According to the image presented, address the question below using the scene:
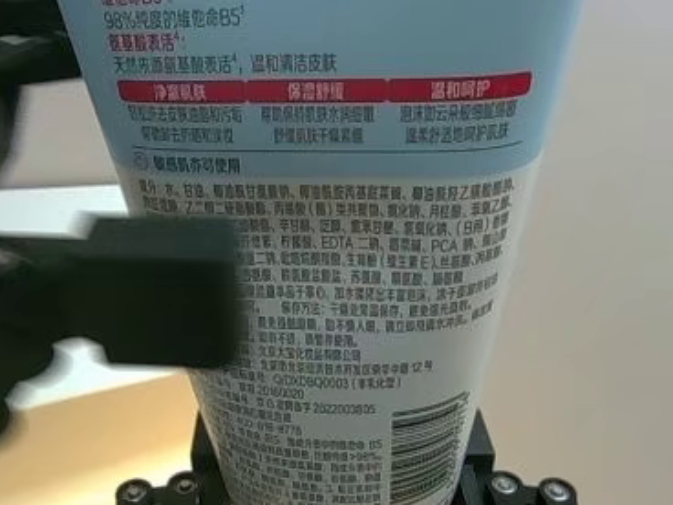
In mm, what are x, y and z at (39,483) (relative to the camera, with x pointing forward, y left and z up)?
(400, 172, -134)

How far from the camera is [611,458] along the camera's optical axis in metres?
0.376

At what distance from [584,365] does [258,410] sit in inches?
11.81

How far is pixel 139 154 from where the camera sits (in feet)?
0.298

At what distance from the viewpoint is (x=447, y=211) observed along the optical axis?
3.82 inches

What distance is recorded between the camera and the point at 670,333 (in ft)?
1.140

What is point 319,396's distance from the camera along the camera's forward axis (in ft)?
0.382

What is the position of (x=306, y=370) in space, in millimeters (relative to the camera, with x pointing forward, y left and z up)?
(113, 5, -19)

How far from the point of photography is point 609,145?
36.2 cm

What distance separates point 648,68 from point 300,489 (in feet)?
0.956

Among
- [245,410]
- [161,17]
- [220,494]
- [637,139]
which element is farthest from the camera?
[637,139]

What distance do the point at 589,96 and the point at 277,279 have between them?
307 mm

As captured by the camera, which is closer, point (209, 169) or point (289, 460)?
point (209, 169)

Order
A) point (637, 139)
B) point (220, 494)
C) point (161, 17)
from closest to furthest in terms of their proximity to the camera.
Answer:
1. point (161, 17)
2. point (220, 494)
3. point (637, 139)

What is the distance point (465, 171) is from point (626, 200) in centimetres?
29.3

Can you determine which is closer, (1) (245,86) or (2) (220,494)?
(1) (245,86)

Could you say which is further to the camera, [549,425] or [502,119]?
[549,425]

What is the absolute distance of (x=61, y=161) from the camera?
0.691 m

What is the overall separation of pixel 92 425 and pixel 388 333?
342mm

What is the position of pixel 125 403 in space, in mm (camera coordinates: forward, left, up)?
(412, 124, -89)

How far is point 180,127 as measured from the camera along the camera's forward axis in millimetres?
88

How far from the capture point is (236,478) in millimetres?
138
